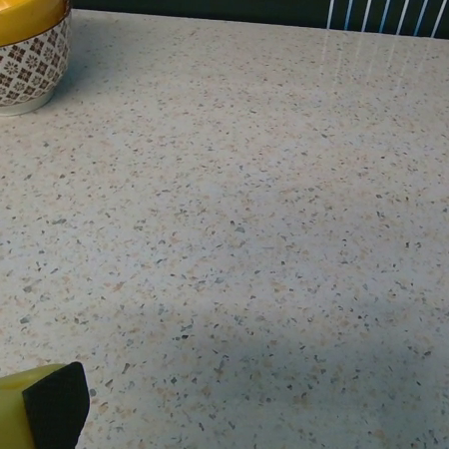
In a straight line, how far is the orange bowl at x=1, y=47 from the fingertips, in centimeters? 24.7 centimeters
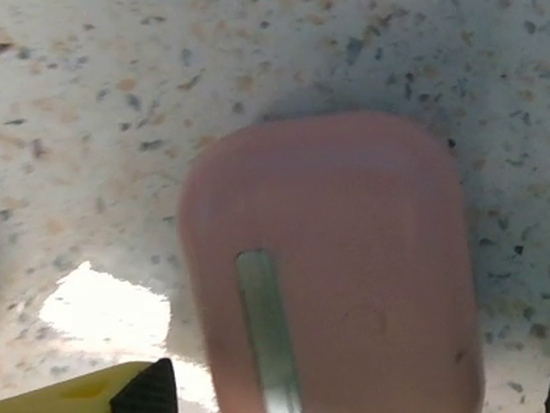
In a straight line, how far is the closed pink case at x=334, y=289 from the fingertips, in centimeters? 2.1 centimeters
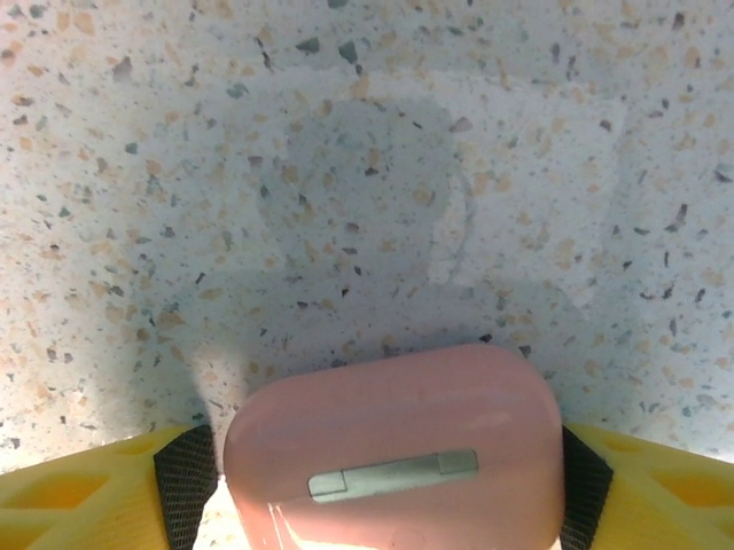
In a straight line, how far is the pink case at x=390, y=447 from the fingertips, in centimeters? 2.4 centimeters
